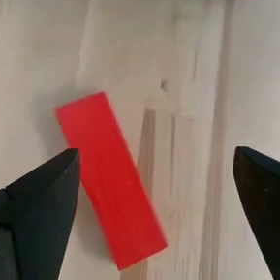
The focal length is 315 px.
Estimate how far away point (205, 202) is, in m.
0.187
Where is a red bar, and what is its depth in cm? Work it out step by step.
Position in the image: (111, 182)
Endpoints: (78, 99), (143, 259)
Size in the image = sqrt((143 - 78)^2 + (259 - 99)^2) = 173 px
Physical size ≈ 9.0 cm
Depth = focal length * physical size / size in the image = 315 * 9.0 / 173 = 16.4 cm
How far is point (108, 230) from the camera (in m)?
0.162
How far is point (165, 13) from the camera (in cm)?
20.5
